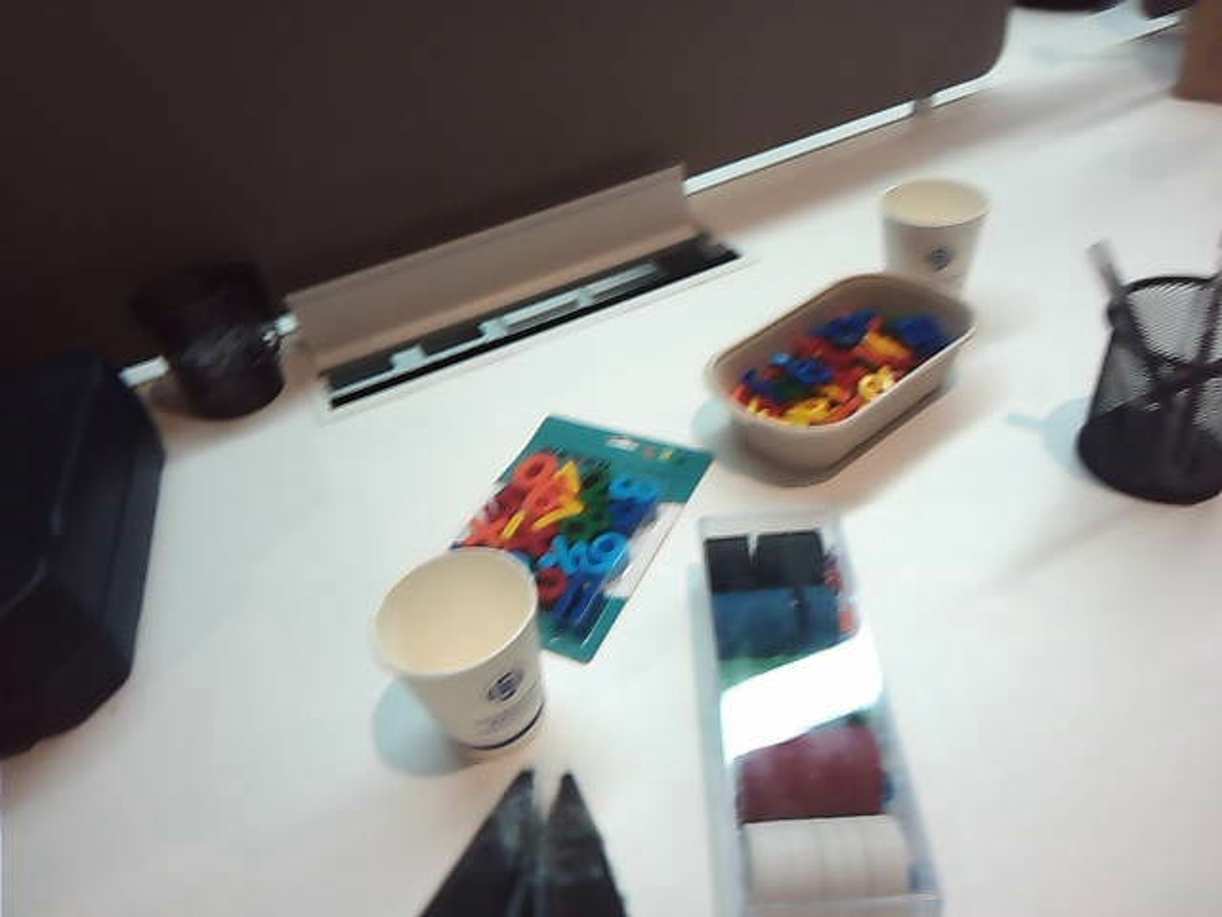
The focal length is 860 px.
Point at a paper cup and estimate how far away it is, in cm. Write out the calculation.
Position in the image: (463, 644)
Edges: (448, 552), (466, 746)
Apparent size = √((466 − 448)² + (746 − 552)²) = 195 px
Real size ≈ 9.2 cm
Depth = focal length × real size / apparent size = 860 × 9.2 / 195 = 40.6 cm
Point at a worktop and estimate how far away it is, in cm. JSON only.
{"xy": [251, 767], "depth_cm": 44.1}
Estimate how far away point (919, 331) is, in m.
0.594
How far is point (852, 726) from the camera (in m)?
0.375
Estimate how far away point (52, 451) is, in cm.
51.5
